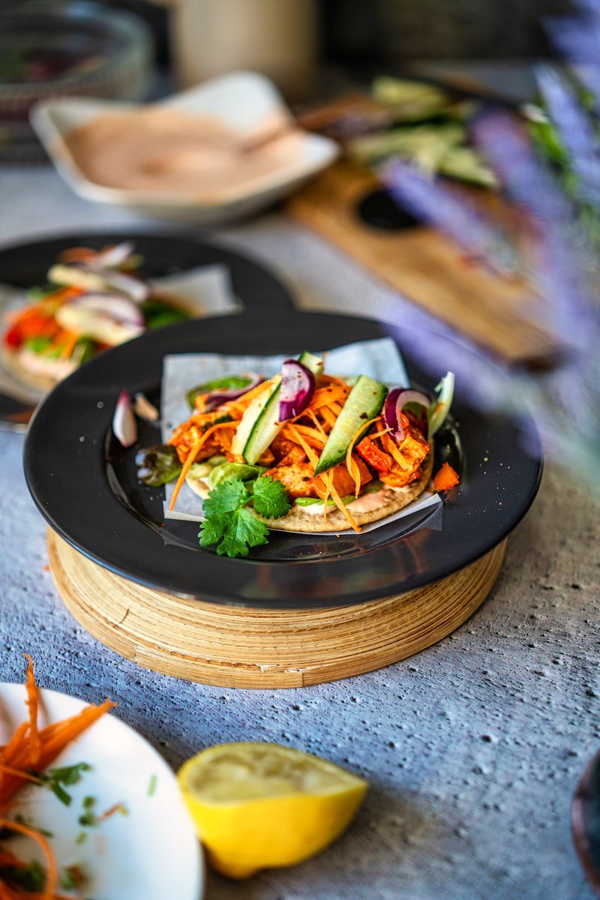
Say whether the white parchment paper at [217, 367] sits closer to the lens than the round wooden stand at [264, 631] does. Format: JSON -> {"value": false}
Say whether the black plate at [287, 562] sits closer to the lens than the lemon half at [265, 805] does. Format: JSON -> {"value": false}
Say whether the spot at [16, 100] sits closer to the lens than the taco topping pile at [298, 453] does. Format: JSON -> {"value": false}
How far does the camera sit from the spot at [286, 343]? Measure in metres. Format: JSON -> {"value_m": 0.822}
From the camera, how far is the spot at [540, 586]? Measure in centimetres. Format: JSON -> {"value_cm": 73.8}
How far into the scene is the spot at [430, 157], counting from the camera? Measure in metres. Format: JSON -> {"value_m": 1.094}
